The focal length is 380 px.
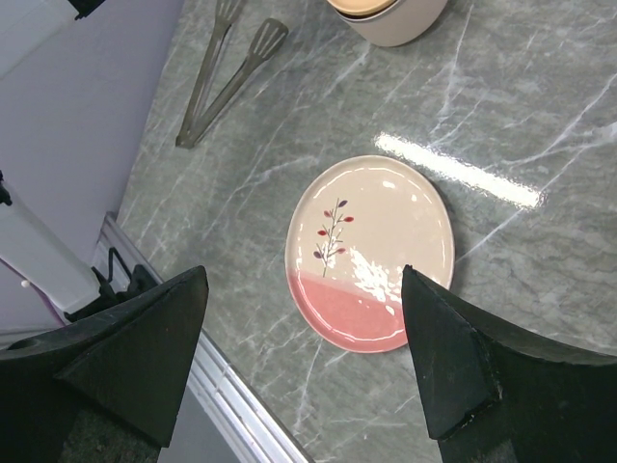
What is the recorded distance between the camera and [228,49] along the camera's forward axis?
0.613 metres

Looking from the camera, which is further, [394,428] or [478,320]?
[394,428]

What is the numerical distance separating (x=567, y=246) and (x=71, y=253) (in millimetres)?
570

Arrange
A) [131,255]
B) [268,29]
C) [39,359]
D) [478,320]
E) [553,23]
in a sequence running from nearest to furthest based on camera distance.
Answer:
[39,359], [478,320], [553,23], [268,29], [131,255]

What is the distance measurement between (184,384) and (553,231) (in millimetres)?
304

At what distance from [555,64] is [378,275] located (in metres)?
0.246

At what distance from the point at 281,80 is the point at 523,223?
0.363 meters

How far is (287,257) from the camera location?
0.470 metres

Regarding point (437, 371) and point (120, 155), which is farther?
point (120, 155)

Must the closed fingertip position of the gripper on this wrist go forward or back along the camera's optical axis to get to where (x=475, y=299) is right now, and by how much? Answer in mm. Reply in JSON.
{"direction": "forward", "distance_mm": 192}

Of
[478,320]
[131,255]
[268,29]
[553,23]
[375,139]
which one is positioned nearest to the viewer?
[478,320]

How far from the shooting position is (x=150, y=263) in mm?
707

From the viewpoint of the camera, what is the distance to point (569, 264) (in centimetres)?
29.9

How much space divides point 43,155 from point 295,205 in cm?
54.3

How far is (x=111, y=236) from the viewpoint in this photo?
0.816 meters

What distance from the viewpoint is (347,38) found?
1.506ft

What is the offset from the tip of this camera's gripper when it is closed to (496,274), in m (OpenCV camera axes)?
(0.164, 0.021, 0.183)

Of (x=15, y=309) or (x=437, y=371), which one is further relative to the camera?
(x=15, y=309)

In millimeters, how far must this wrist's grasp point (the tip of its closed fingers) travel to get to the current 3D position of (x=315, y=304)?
303

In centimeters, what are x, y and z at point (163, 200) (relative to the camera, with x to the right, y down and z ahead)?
(-28.1, -5.4, 69.7)

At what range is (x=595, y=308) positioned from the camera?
28.6 cm

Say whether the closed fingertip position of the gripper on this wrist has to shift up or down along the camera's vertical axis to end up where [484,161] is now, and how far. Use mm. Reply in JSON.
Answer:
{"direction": "up", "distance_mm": 81}

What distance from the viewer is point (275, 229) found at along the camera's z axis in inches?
20.02

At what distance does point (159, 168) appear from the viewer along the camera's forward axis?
0.718 meters

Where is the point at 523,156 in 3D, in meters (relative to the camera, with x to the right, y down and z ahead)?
(0.180, -0.063, 0.327)

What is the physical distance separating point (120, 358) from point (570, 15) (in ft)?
1.318

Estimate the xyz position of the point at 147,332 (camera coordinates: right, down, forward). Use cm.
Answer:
(-4.4, 2.7, 9.8)
